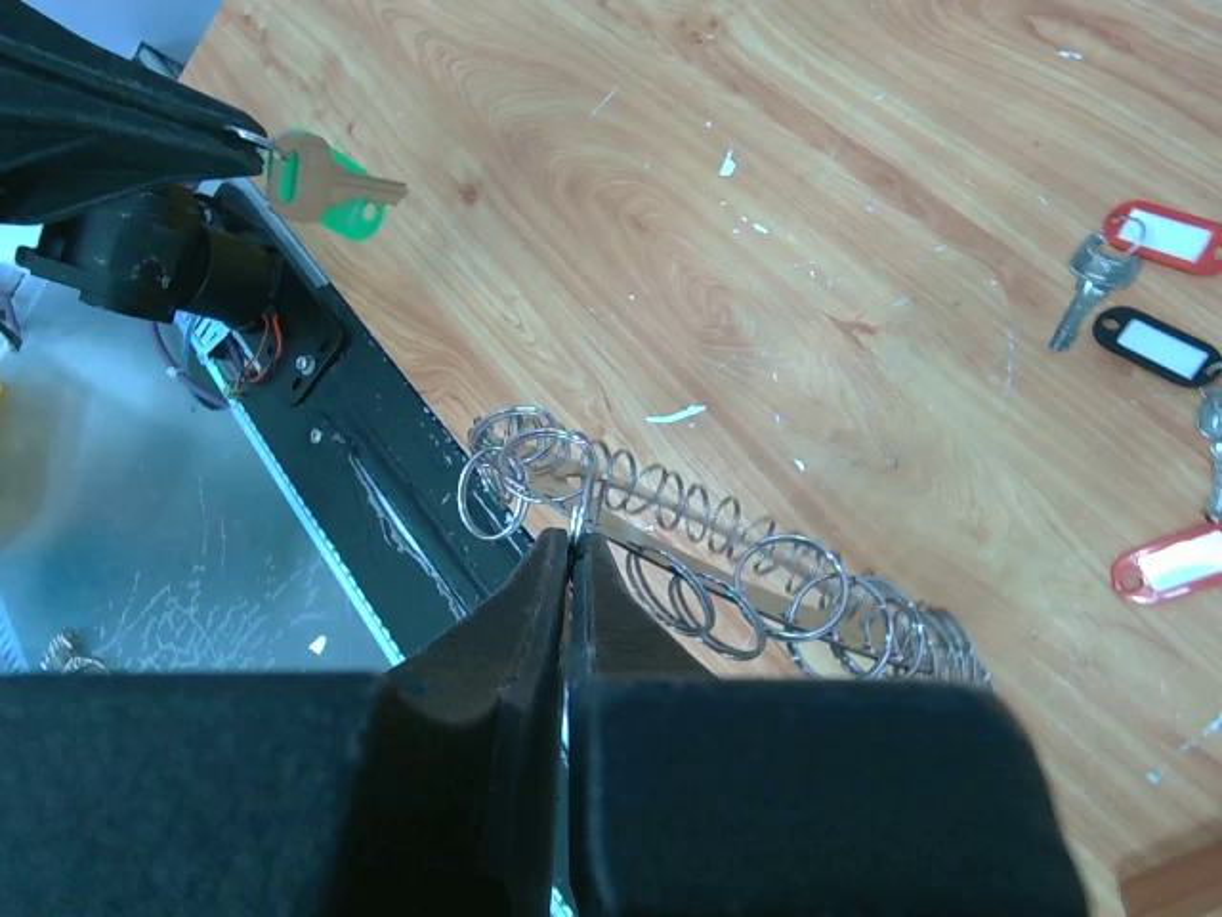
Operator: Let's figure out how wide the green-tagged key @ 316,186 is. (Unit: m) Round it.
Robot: approx. 0.02 m
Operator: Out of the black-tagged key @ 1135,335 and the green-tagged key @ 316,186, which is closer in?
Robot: the green-tagged key
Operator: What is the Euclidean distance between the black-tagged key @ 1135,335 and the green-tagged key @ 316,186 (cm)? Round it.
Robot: approx. 32 cm
